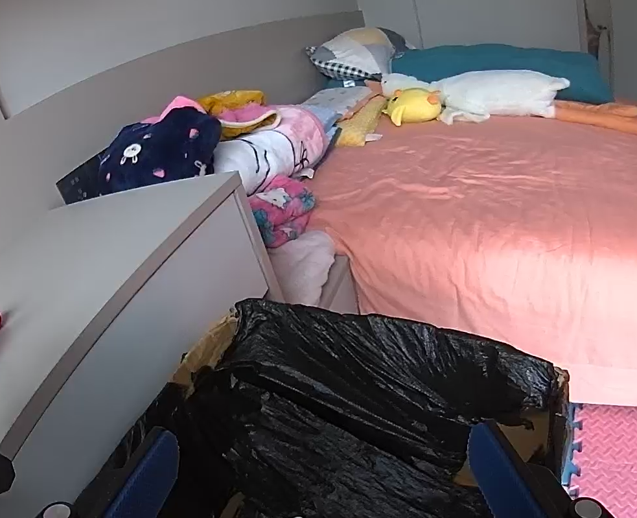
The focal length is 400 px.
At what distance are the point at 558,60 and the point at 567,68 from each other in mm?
83

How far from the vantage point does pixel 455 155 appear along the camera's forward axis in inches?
42.43

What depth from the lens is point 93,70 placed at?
2.436 ft

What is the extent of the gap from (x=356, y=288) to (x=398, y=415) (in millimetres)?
511

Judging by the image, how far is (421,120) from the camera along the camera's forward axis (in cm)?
136.3

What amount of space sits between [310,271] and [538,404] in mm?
549

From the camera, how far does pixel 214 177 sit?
0.479 metres

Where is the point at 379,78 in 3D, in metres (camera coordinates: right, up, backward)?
(0.269, 0.836, -1.674)

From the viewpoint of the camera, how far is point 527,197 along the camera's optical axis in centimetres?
83.3

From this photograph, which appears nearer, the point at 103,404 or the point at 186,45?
the point at 103,404

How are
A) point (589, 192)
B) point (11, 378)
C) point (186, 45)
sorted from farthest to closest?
point (186, 45) > point (589, 192) > point (11, 378)

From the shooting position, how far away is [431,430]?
0.351 m

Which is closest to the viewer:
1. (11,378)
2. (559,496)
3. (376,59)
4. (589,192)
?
(559,496)

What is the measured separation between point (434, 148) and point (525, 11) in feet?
6.451

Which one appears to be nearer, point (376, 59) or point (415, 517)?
point (415, 517)

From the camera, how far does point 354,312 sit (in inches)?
34.17

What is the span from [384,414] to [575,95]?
156.1cm

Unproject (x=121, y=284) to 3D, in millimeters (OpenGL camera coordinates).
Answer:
(-174, -17, -322)

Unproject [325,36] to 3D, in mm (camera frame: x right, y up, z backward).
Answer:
(32, 1203, -1897)

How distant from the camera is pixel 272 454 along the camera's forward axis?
1.281 feet

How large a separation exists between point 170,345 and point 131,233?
0.447 feet

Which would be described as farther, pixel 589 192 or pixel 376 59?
pixel 376 59

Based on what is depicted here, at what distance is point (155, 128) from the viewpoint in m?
0.697
